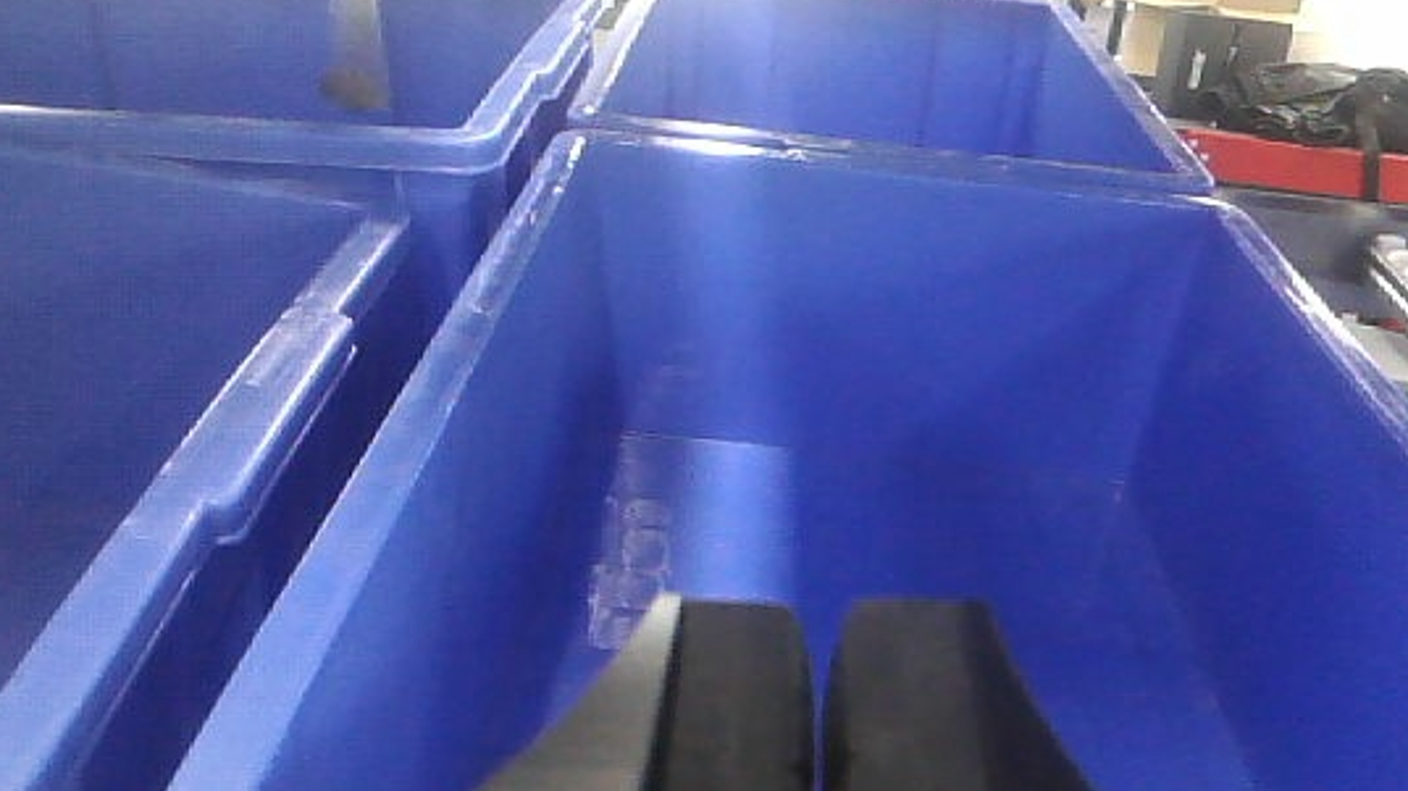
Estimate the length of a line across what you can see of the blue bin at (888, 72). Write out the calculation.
Actual size ≈ 34.0 cm
Edge pixels: (614, 39), (1148, 104)
Size in pixels = √((1148 − 614)² + (104 − 39)²) = 538 px
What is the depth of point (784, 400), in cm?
70.3
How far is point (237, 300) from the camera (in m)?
0.552
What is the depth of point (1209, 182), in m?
0.672
